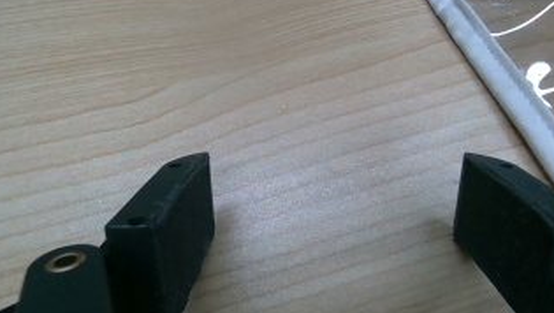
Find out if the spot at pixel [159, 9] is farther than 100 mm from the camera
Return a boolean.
True
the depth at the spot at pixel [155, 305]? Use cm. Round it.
Approx. 7 cm.
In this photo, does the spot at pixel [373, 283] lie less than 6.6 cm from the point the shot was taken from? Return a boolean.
False
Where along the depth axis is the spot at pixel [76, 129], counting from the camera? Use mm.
Approx. 152 mm.
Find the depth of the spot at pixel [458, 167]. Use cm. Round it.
Approx. 15 cm.
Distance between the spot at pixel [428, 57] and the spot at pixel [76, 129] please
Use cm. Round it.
Approx. 15 cm.
